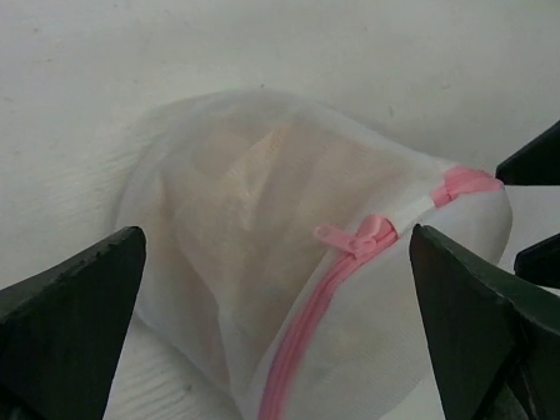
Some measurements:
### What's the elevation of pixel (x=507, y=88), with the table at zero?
Approximately 0.0 centimetres

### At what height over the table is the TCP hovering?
Approximately 13.5 centimetres

